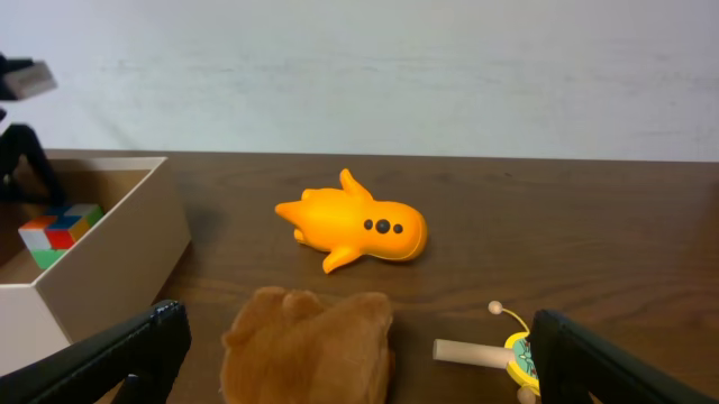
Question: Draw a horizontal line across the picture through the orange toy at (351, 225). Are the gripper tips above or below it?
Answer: Below

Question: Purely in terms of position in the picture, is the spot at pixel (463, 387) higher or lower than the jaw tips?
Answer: Lower

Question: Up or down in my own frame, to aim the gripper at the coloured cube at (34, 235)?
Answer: Down

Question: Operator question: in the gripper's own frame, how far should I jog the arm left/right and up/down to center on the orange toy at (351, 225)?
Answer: Left: 0.6cm and down: 9.4cm

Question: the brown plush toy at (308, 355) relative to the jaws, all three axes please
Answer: Left: 2.7cm, down: 9.3cm and forward: 7.8cm

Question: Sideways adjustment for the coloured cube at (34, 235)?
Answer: Left: 30.8cm

